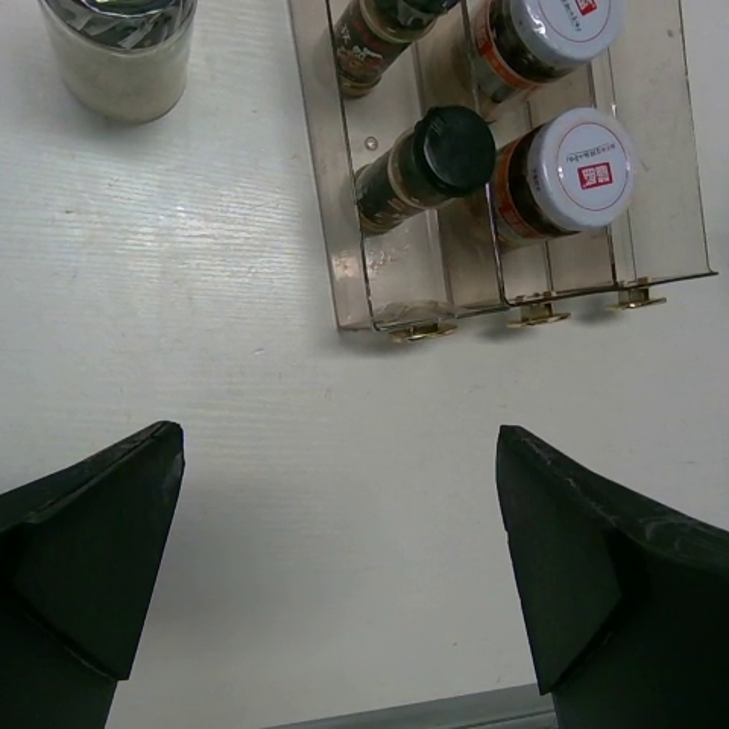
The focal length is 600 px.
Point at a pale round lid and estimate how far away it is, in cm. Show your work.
Pixel: (583, 158)
Edges: (581, 110), (581, 230)
Size in the image = 230 - 110 = 120 px
Real size ≈ 6.0 cm
Distance from the camera = focal length * real size / size in the image = 600 * 6.0 / 120 = 30.0 cm
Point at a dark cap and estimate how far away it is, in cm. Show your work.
Pixel: (454, 151)
Edges: (454, 107), (454, 196)
Size in the image = 196 - 107 = 89 px
Real size ≈ 3.9 cm
Distance from the camera = focal length * real size / size in the image = 600 * 3.9 / 89 = 26.3 cm
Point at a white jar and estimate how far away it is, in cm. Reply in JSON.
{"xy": [120, 49], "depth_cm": 23.8}
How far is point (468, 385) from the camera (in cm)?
39.4
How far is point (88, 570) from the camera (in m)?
0.100
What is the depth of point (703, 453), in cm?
46.7
